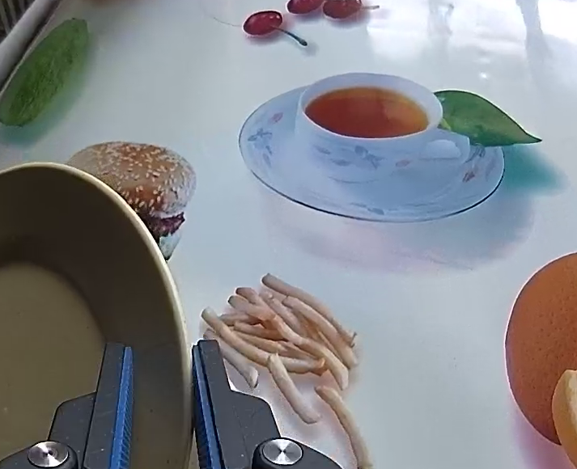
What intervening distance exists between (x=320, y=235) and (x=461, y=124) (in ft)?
0.24

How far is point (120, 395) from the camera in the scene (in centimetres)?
9.7

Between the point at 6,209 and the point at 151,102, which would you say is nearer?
the point at 6,209

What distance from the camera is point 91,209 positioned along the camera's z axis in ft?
0.45

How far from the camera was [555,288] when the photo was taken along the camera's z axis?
0.15 metres

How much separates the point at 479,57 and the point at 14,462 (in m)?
0.21

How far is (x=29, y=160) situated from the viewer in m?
0.26

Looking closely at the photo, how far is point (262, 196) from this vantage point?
201 mm

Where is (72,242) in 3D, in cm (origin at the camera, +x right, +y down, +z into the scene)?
(-6.5, 0.2, 14.0)

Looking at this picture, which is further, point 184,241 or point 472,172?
point 184,241

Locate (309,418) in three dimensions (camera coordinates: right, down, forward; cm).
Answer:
(0.9, 6.1, 15.9)

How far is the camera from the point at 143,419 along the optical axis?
0.375 ft

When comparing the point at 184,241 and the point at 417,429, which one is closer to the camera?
the point at 417,429

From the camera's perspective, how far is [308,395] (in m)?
0.16

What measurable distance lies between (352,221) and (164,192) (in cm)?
8.7

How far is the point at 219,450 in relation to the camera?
8.1cm

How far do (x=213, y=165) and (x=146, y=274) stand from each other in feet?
0.33

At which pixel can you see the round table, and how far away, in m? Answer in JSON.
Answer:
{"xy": [437, 18], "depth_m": 0.210}
